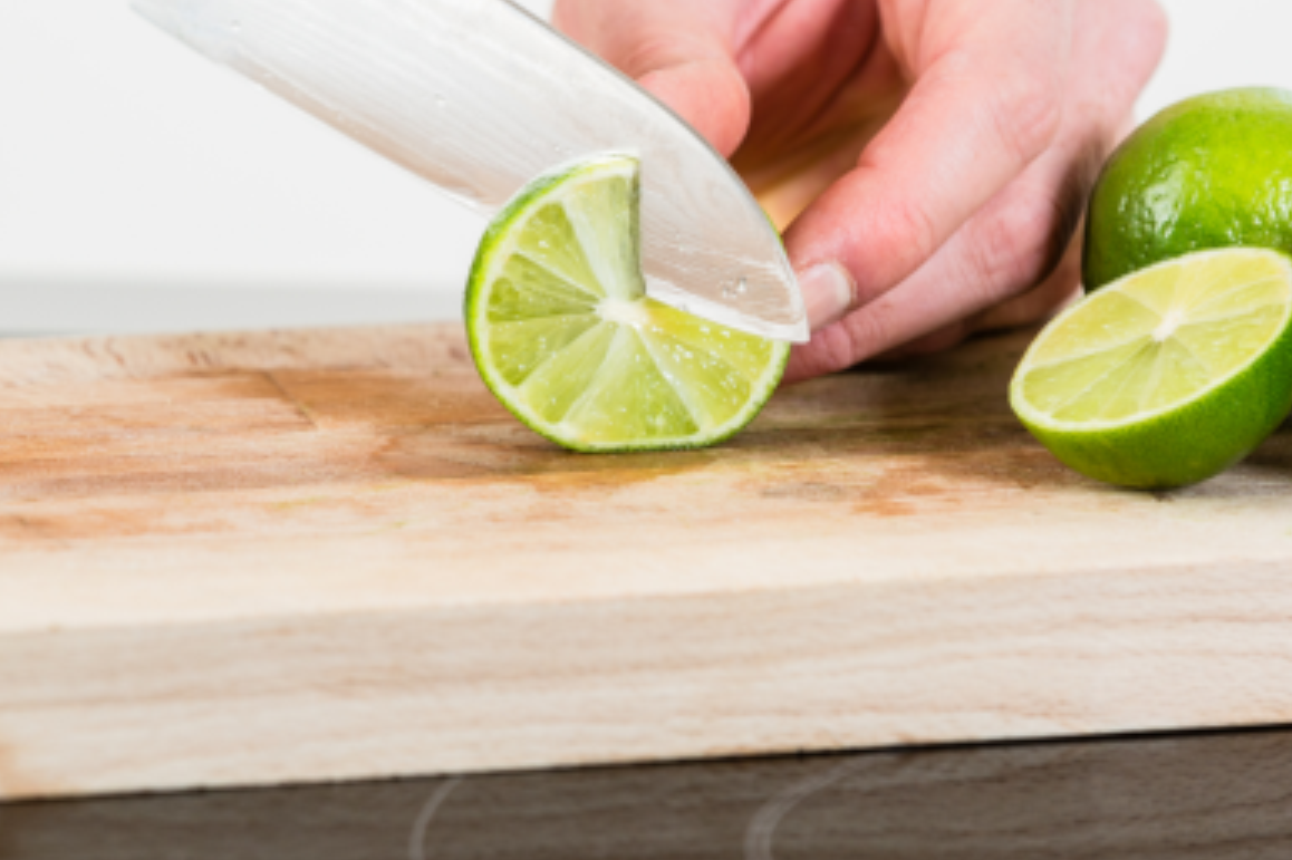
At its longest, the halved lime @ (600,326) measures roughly 5.2 cm.
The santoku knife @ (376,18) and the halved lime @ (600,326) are 6.4 cm apart.
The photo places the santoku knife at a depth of 66.7 cm.
